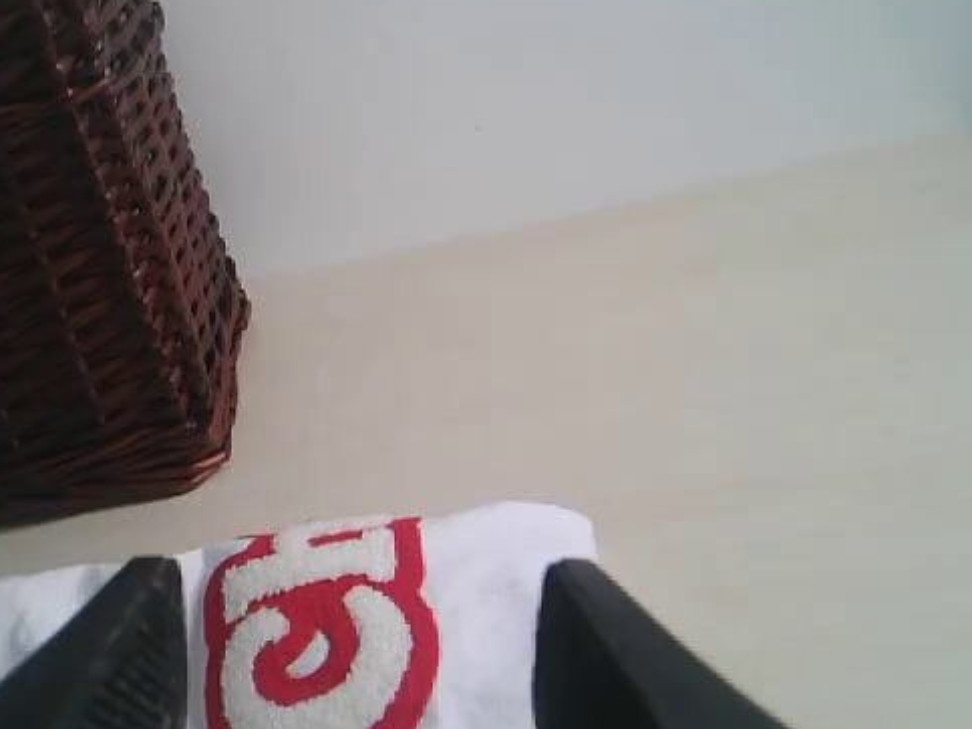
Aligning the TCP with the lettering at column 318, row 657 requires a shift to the left.
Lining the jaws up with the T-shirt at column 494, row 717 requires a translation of 44mm right and 142mm down.
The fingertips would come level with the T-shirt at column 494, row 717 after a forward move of 149mm.
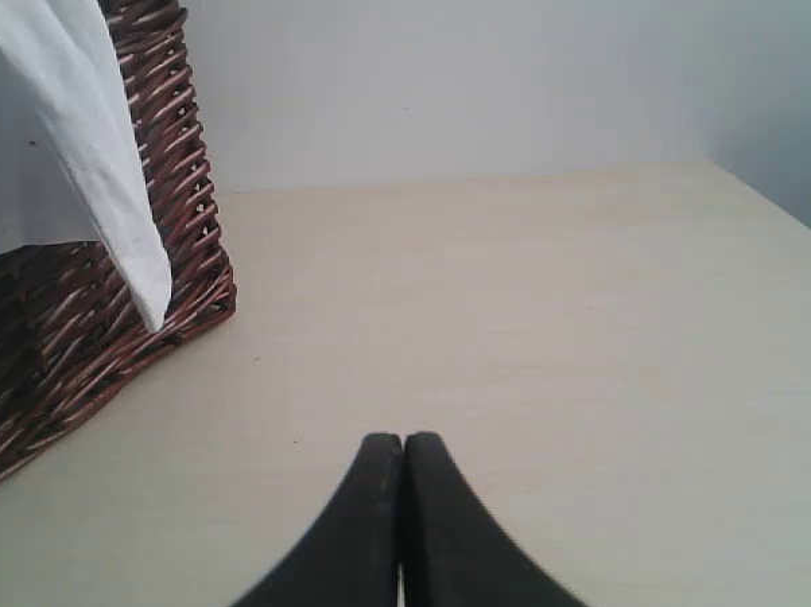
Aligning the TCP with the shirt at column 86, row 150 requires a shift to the left.
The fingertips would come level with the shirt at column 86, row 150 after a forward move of 161mm.
